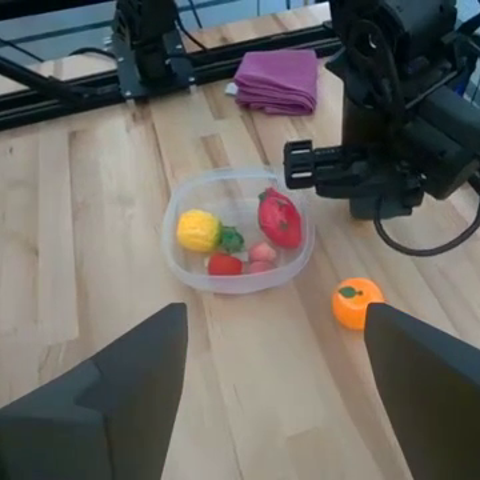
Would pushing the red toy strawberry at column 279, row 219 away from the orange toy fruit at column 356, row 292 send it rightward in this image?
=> no
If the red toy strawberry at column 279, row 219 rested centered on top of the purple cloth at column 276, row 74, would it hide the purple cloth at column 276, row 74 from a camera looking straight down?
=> no
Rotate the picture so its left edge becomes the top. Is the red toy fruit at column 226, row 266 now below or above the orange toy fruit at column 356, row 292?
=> above
